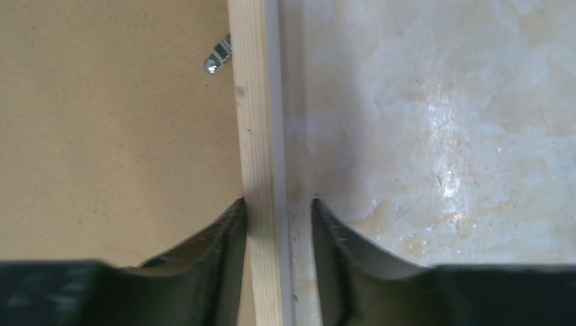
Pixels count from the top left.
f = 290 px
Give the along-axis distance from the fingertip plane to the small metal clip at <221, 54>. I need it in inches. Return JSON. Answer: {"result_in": 2.2}
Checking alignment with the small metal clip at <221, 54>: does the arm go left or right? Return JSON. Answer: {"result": "left"}
